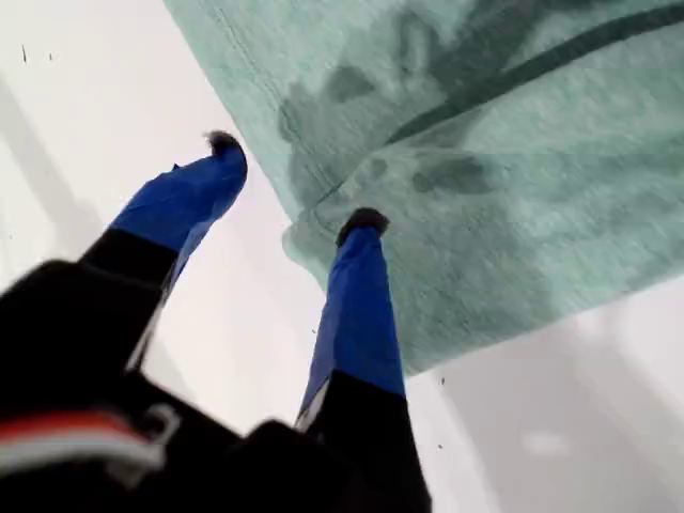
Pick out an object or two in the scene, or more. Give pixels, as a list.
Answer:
- bare tabletop [86,108]
- t-shirt [513,160]

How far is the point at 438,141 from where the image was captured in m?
0.153
